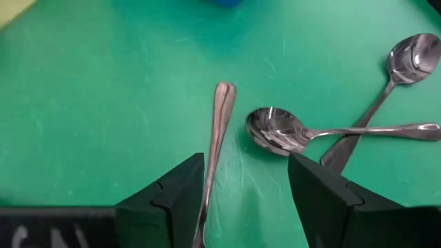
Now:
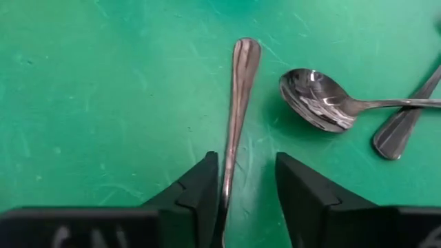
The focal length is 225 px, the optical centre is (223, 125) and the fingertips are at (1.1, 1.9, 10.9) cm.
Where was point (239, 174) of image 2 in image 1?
[216, 188]
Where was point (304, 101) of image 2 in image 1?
[263, 133]
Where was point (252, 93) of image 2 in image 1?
[229, 125]
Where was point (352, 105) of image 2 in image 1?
[304, 133]
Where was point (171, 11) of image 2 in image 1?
[168, 61]
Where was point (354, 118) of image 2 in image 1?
[303, 144]
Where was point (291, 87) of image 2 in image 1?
[253, 123]
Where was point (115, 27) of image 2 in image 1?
[125, 75]
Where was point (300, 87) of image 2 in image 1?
[259, 124]
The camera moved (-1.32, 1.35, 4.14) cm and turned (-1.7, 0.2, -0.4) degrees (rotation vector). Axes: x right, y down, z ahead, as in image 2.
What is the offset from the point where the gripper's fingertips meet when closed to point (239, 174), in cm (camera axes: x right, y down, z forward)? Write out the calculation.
In image 1: (216, 188)
Lens distortion: small
Corrected for the turn = (216, 188) rotated by (1.7, -0.2, 0.4) degrees = (215, 181)
Disparity in x = 215 − 239 = -24 px
Pixels from centre = 215 − 223 = -8 px
Depth = (focal length × move right − pixels from centre × move ahead) / disparity = (225 × (-1.32) − (-8) × 4.14) / (-24) = (-297 − (-33.12)) / (-24) = -263.88 / (-24) = 11.0 cm
Right of the camera = (x − centre x) × depth / focal length = (239 − 223) × 11.0 / 225 = 0.8 cm
Down from the camera = (y − centre y) × depth / focal length = (174 − 125) × 11.0 / 225 = 2.4 cm
From the fingertips = (right, down, depth) − fingertips = (0.8, 2.4, 11.0) − (1.1, 1.9, 10.9) = (-0.3, 0.5, 0.1) cm
Would closing now pinch that exact spot? yes
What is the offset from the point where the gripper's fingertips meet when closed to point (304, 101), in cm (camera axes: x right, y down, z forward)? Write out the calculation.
In image 1: (263, 133)
Lens distortion: small
Corrected for the turn = (263, 133) rotated by (1.7, -0.2, 0.4) degrees = (262, 127)
Disparity in x = 262 − 304 = -42 px
Pixels from centre = 262 − 223 = 39 px
Depth = (focal length × move right − pixels from centre × move ahead) / disparity = (225 × (-1.32) − 39 × 4.14) / (-42) = (-297 − 161.46) / (-42) = -458.46 / (-42) = 10.9 cm
Right of the camera = (x − centre x) × depth / focal length = (304 − 223) × 10.9 / 225 = 3.9 cm
Down from the camera = (y − centre y) × depth / focal length = (101 − 125) × 10.9 / 225 = -1.2 cm
From the fingertips = (right, down, depth) − fingertips = (3.9, -1.2, 10.9) − (1.1, 1.9, 10.9) = (2.8, -3.1, 0.0) cm
Would closing now pinch that exact spot? no
